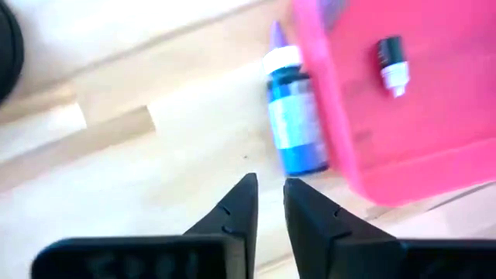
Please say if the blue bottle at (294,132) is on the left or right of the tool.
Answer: Right
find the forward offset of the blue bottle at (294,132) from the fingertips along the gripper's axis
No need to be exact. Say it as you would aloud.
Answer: Three inches
